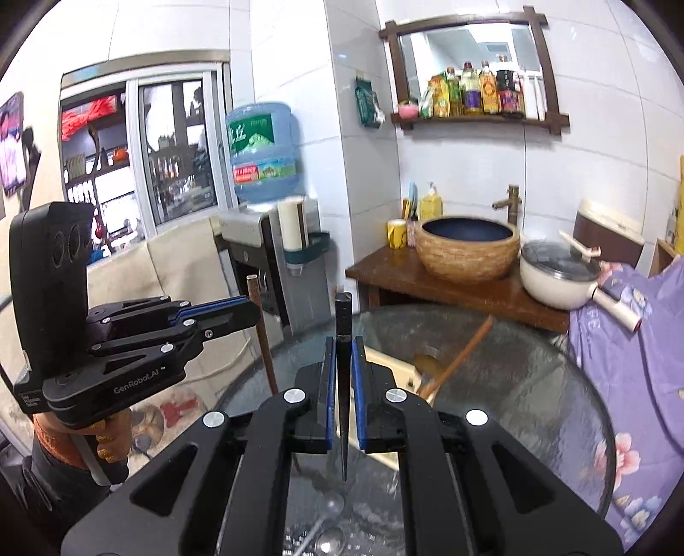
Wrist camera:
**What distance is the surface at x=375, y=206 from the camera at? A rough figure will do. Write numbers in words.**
One thousand sixty-nine millimetres.

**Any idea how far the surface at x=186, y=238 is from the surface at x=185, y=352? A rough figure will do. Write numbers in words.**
One thousand thirty-seven millimetres.

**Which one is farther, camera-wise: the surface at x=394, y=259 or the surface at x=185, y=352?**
The surface at x=394, y=259.

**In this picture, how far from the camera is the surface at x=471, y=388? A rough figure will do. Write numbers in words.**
Four hundred twenty-three millimetres.

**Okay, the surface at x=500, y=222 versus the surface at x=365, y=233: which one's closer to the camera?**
The surface at x=500, y=222.

